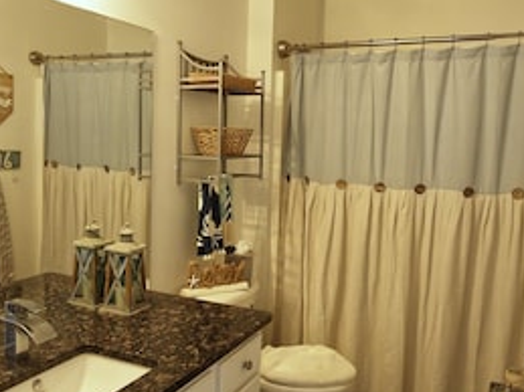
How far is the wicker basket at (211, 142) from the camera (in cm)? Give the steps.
Endpoints: (190, 138), (250, 139)
True span ≈ 28.0 cm
Apparent span = √((250 − 190)² + (139 − 138)²) = 60 px
Focal length ≈ 530 px
Depth = focal length × true span ÷ apparent span = 530 × 28.0 ÷ 60 = 247.3 cm
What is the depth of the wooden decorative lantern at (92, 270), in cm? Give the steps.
Endpoints: (94, 222), (85, 307)
True span ≈ 29.7 cm
Apparent span = √((94 − 85)² + (307 − 222)²) = 85 px
Depth = focal length × true span ÷ apparent span = 530 × 29.7 ÷ 85 = 185.2 cm
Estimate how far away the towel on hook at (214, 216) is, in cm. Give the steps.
Endpoints: (215, 177), (212, 253)
True span ≈ 36.0 cm
Apparent span = √((215 − 212)² + (253 − 177)²) = 76 px
Depth = focal length × true span ÷ apparent span = 530 × 36.0 ÷ 76 = 251.1 cm
